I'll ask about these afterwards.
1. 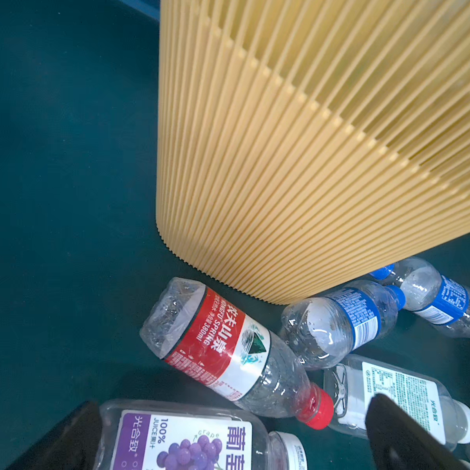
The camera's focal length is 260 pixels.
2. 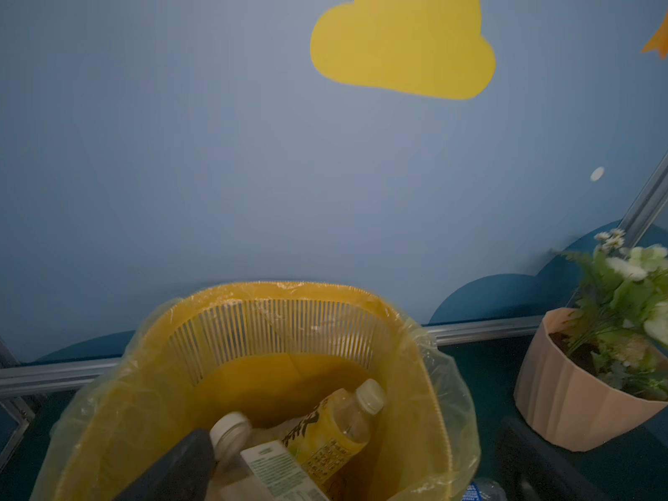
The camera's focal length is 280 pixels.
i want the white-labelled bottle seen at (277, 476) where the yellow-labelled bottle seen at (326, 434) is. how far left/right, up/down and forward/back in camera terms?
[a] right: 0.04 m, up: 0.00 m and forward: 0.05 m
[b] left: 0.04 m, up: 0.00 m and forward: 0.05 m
a
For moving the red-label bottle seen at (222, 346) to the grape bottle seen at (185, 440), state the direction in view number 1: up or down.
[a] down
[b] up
a
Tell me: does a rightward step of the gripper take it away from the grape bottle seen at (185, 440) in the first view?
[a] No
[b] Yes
b
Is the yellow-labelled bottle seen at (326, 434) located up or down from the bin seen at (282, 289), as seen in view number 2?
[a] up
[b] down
b
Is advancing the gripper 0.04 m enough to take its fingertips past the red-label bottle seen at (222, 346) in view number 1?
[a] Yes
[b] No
b
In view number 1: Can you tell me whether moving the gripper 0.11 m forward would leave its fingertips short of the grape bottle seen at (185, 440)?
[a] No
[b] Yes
a
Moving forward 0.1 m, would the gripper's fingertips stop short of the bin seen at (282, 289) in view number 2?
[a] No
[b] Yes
b
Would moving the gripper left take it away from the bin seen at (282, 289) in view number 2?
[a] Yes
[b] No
b
